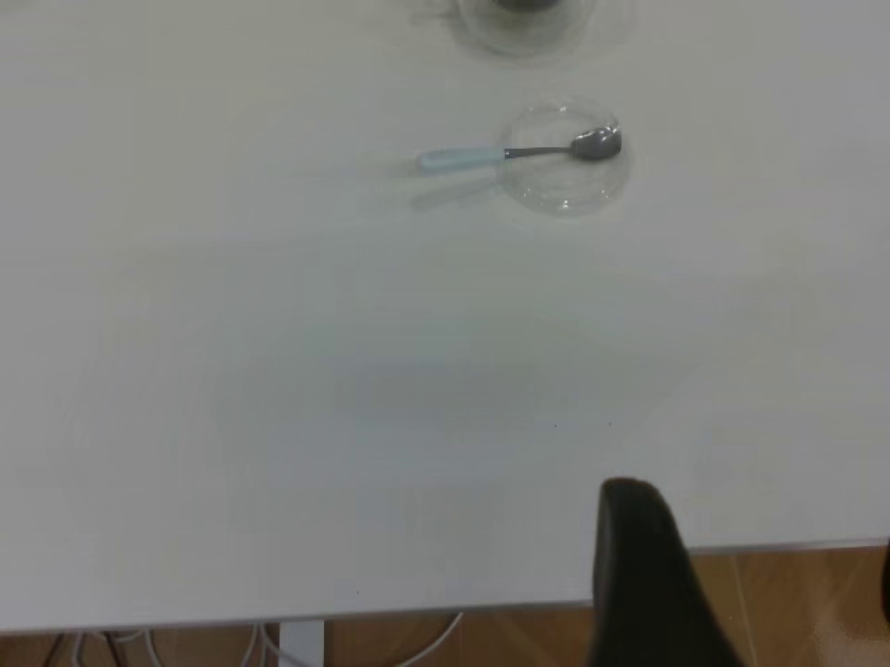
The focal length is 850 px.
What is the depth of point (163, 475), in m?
0.47
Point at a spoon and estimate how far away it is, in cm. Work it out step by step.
Position in the image: (598, 145)
Edges: (421, 169), (620, 140)
Apparent size = sqrt((620 - 421)^2 + (169 - 140)^2) = 201 px
True size: about 13.2 cm
Depth = focal length * true size / apparent size = 850 * 13.2 / 201 = 55.8 cm
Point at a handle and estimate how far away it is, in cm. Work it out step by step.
Position in the image: (462, 159)
Edges: (417, 164), (504, 152)
Apparent size = sqrt((504 - 417)^2 + (164 - 152)^2) = 88 px
True size: about 5.8 cm
Depth = focal length * true size / apparent size = 850 * 5.8 / 88 = 56.0 cm
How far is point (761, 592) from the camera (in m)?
1.23
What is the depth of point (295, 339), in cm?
50.8
